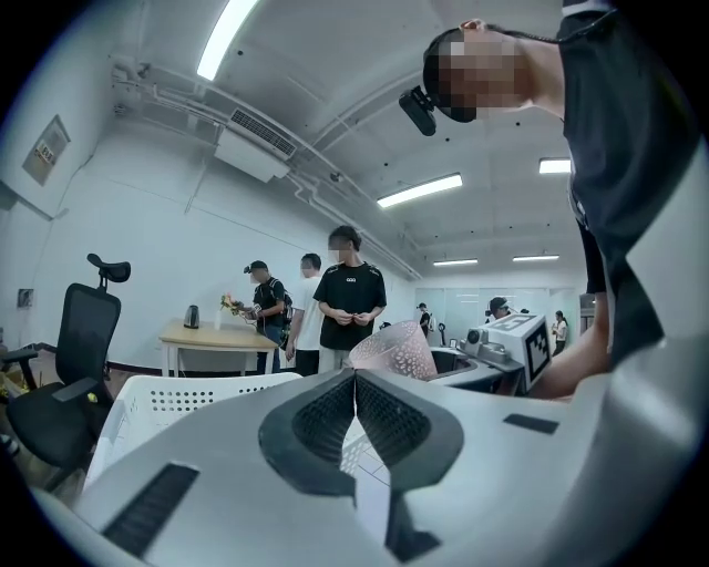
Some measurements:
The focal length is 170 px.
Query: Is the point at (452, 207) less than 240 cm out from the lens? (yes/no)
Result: No
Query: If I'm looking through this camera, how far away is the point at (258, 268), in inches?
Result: 70.6 in
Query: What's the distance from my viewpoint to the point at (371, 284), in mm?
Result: 1320 mm
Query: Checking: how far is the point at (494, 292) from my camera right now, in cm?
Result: 419.6 cm
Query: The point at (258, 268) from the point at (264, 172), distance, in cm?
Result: 138.8 cm
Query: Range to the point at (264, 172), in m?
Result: 1.896 m
